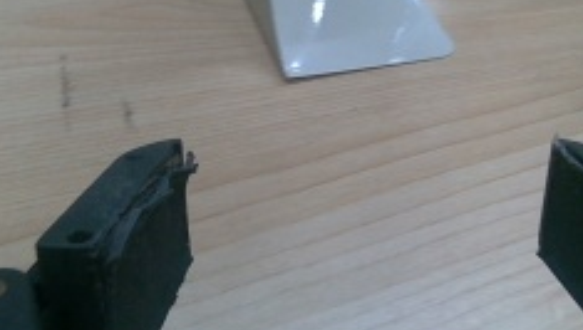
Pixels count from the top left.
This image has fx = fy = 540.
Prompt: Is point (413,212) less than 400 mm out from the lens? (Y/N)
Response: Y.

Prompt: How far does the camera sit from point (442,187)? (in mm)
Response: Roughly 193 mm.

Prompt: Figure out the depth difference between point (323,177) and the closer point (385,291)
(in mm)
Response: Roughly 25 mm.

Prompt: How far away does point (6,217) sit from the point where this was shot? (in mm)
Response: Roughly 169 mm.

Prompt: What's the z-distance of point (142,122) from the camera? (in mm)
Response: Roughly 198 mm.

